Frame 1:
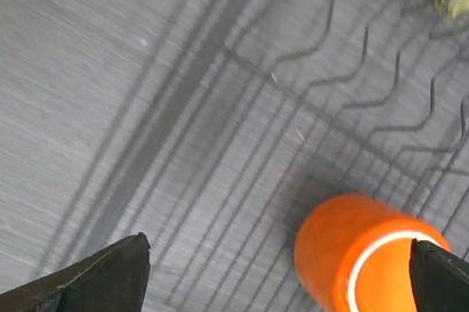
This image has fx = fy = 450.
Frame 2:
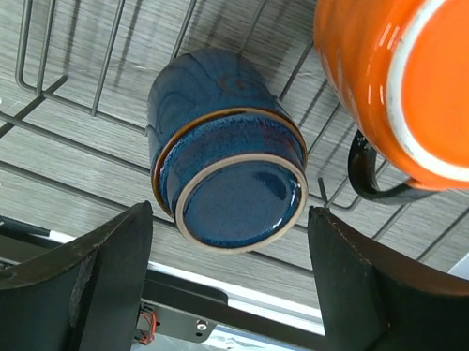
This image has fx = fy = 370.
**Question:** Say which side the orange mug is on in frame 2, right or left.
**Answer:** right

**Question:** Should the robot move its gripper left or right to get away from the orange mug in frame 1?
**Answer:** left

